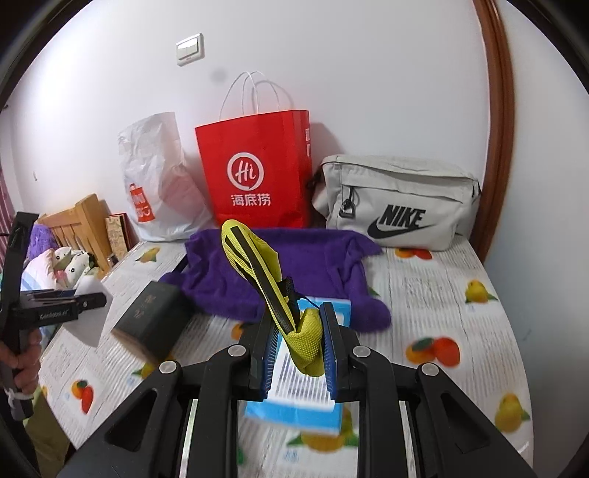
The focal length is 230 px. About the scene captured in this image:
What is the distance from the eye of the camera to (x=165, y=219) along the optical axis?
0.475m

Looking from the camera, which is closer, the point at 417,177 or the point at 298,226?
the point at 417,177

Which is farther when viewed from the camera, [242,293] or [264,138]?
[264,138]

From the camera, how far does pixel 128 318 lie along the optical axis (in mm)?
250

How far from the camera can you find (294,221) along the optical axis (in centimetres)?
49.1

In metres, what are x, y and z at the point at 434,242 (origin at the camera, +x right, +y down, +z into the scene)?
(0.284, -0.015, 0.418)

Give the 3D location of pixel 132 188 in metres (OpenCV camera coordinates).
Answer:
(-0.409, -0.150, 0.430)

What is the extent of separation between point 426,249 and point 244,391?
471mm

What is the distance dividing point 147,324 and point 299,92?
549 millimetres

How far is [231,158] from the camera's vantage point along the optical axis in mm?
436

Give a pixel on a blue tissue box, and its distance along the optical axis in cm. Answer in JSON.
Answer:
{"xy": [295, 382], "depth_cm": 18.9}

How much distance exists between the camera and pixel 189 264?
1.388ft

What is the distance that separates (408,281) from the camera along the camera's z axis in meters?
0.367

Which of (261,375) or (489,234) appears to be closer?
(261,375)

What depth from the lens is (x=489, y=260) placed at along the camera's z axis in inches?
19.21

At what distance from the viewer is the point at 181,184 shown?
47.1 cm

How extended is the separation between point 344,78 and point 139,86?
63.6 cm

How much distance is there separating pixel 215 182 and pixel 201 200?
7.5 cm
